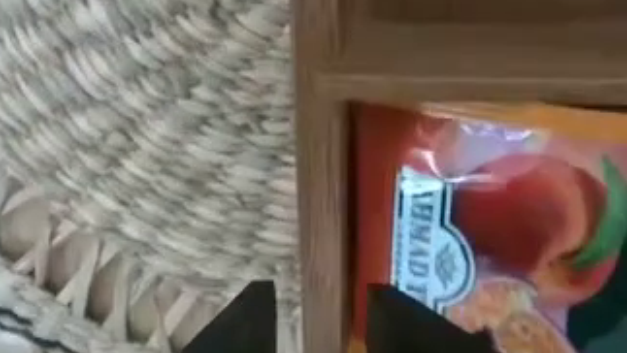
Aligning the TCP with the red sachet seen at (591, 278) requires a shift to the right.
